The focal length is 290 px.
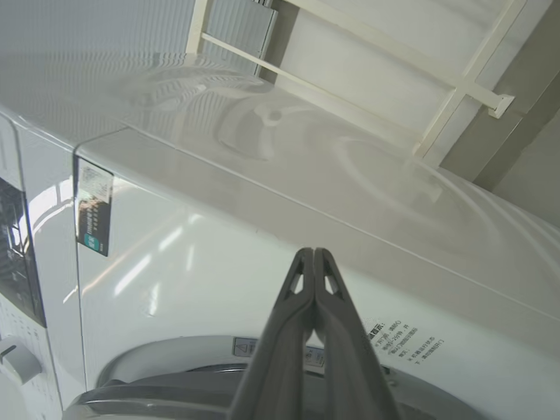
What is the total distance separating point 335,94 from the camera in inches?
34.56

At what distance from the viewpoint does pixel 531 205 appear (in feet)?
2.340

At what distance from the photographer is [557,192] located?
0.656 meters

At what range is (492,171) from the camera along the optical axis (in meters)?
0.816

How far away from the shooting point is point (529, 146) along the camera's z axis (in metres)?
0.712
